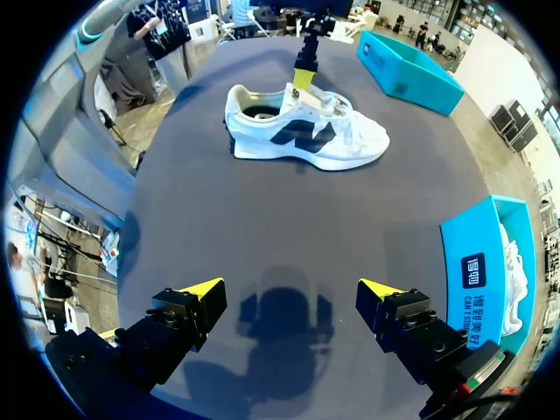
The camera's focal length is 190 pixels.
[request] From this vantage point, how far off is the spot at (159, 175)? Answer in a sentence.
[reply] It's about 30 centimeters away.
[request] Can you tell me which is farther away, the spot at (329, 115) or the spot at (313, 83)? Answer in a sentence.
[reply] The spot at (313, 83) is further.
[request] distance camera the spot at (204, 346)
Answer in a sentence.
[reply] The depth is 20 centimeters.
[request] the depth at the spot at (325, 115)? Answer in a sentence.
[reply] The depth is 23 centimeters.
